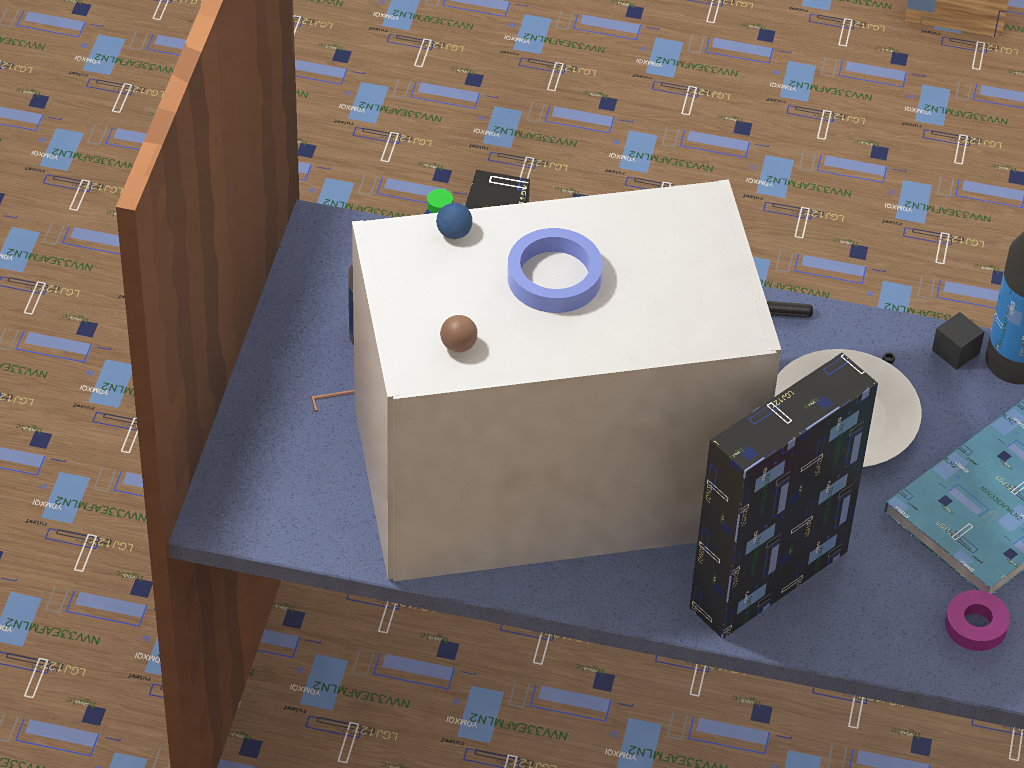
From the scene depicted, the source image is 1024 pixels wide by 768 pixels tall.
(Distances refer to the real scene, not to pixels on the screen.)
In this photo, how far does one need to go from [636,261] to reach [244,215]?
0.493m

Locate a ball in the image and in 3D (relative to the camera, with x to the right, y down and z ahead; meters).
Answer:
[454,221], at (-0.062, -0.176, 3.415)

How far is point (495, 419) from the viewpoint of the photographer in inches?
131.99

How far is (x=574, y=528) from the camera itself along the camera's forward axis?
3526 mm

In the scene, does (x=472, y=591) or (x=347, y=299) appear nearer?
(x=472, y=591)

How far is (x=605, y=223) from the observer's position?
11.373ft

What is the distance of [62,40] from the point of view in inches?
195.69

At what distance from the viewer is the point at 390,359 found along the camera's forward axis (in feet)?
10.925

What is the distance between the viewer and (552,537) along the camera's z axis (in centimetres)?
353.2

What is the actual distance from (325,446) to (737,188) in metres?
1.325

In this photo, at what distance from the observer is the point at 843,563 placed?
11.732 feet

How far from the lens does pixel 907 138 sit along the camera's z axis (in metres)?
4.885

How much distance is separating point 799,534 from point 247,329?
741 mm

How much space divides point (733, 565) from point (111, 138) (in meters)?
1.767

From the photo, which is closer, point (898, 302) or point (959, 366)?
point (959, 366)

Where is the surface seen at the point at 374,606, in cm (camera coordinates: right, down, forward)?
(-18.7, 30.2, 427.9)

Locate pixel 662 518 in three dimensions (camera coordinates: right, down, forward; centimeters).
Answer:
(16.9, 15.1, 354.2)

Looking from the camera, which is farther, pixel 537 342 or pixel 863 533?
pixel 863 533
